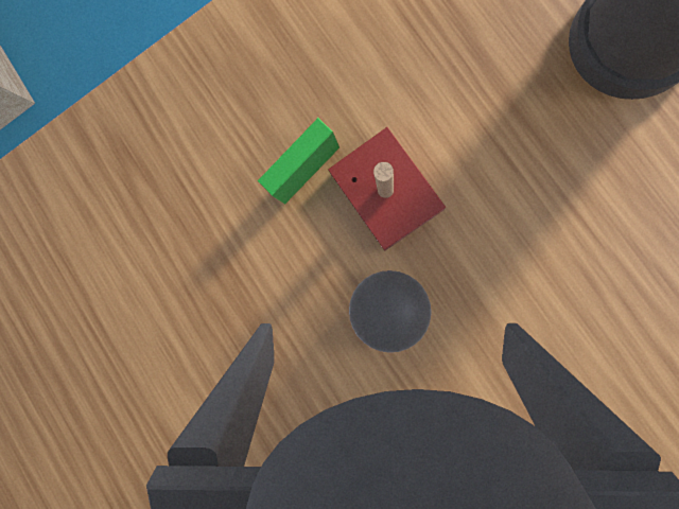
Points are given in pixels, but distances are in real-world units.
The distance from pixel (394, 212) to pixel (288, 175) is 8.1 cm.
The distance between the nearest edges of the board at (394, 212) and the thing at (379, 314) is 1.7 cm.
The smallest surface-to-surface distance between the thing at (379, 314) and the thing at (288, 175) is 8.7 cm.
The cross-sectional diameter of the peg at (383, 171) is 1.2 cm.
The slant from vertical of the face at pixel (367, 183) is 90°.
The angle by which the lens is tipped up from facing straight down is 8°.
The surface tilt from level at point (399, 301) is 22°.
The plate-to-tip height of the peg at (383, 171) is 5.8 cm.
